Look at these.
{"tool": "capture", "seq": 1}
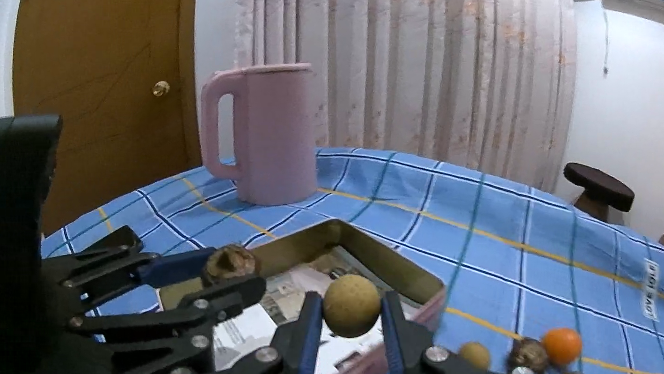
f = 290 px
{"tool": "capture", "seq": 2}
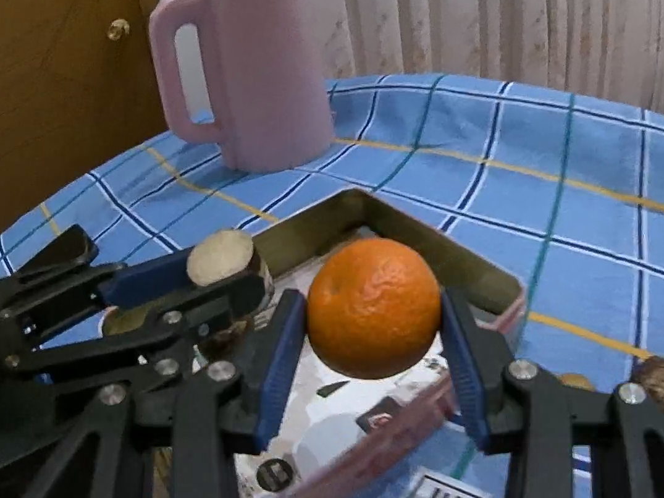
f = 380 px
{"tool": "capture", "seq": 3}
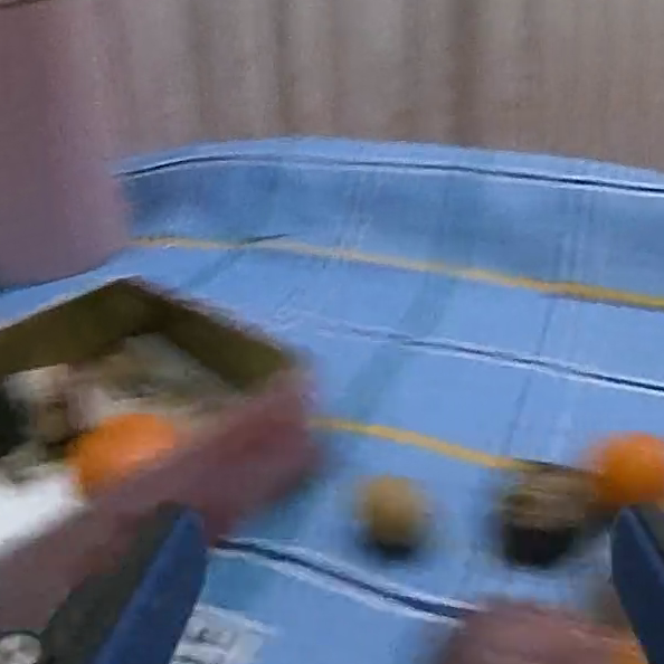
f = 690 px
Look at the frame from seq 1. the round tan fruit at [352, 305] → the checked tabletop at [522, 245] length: 31.9 cm
